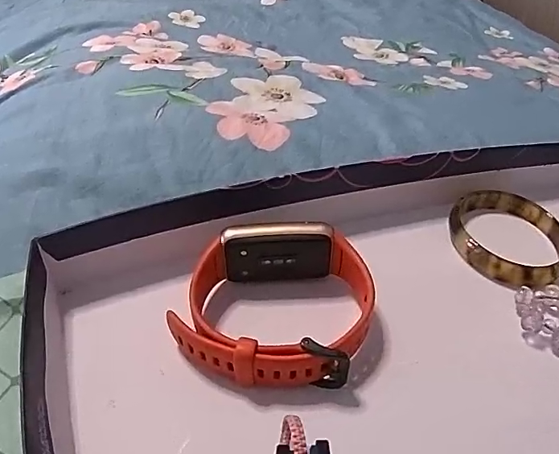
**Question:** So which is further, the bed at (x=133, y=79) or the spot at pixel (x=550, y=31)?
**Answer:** spot at pixel (x=550, y=31)

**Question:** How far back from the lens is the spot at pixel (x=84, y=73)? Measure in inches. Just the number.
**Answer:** 19.3

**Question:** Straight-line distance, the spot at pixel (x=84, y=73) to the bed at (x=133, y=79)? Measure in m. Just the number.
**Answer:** 0.065

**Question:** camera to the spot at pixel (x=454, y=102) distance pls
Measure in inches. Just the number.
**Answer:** 21.2

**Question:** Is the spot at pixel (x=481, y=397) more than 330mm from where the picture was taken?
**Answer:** No

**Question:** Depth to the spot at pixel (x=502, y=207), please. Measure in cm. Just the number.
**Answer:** 23.9

